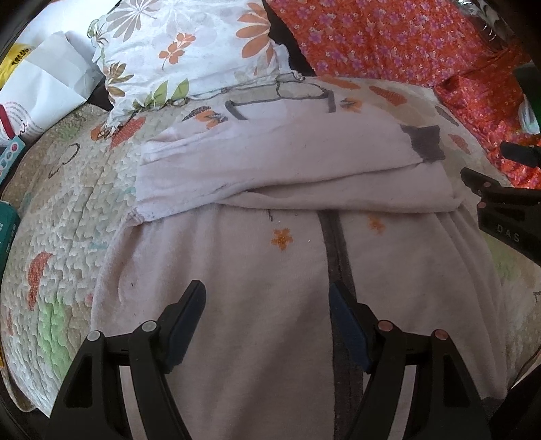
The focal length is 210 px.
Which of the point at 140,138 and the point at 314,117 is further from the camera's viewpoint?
the point at 140,138

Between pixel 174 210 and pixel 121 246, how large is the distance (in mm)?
61

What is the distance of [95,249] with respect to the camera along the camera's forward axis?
17.2 cm

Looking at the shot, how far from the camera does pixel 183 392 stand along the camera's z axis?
9.8 centimetres

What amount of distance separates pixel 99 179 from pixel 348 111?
0.389 m

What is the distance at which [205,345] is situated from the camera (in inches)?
4.75

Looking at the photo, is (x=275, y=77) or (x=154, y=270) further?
(x=275, y=77)

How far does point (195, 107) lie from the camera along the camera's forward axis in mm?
322

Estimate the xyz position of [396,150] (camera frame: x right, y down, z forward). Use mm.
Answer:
(150, -84, 209)

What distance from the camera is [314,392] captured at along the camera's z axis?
9.4 centimetres

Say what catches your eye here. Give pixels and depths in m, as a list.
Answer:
- pale garment (270,258): 0.152 m

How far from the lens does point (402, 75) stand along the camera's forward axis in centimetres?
40.3

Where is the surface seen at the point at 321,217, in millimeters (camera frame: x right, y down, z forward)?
(42, -2, 169)

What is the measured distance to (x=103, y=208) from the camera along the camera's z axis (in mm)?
209

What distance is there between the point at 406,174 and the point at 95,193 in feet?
1.326

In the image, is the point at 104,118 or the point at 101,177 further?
the point at 104,118

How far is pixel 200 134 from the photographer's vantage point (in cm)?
23.8

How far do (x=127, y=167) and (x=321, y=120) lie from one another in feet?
0.917
